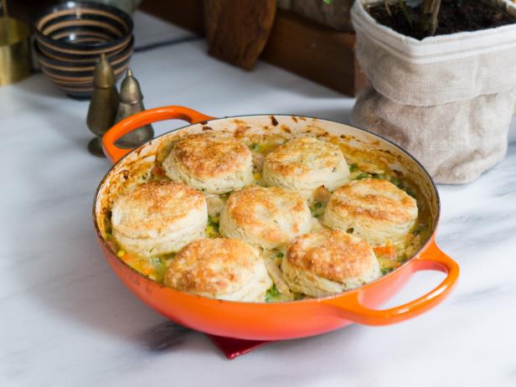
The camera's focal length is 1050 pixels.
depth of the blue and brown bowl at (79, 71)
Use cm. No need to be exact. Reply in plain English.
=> Around 123 centimetres.
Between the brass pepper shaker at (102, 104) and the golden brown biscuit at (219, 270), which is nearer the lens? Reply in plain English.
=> The golden brown biscuit is closer to the camera.
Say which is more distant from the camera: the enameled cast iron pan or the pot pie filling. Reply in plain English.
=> The farther one is the pot pie filling.
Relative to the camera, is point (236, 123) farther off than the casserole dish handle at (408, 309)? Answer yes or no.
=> yes
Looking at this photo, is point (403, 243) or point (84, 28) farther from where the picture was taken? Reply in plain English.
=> Point (84, 28).
